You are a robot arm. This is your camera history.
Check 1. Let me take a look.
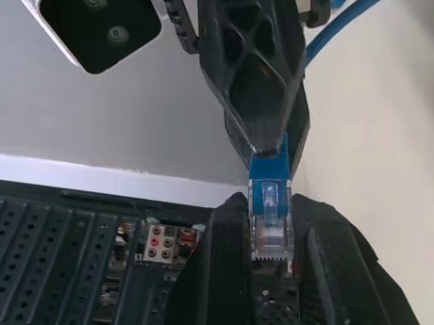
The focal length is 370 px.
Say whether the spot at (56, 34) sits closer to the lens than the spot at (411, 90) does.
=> Yes.
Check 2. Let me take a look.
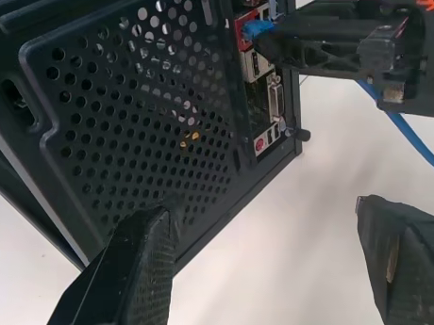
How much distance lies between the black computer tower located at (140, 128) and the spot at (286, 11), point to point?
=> Approx. 12.9 cm.
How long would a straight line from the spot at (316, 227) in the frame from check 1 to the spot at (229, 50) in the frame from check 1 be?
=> Approx. 4.5 cm.
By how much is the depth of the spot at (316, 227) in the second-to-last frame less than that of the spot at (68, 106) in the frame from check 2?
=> 7.8 cm.
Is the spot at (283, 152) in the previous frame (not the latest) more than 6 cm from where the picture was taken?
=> Yes.
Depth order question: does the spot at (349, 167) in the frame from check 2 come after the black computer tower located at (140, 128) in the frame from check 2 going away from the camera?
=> Yes.
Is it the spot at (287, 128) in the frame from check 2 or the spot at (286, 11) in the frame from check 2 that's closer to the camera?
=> The spot at (286, 11) in the frame from check 2.
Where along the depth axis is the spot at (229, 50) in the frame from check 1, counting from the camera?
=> Approx. 8.7 cm.
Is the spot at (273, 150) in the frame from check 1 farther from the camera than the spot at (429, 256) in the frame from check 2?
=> Yes.
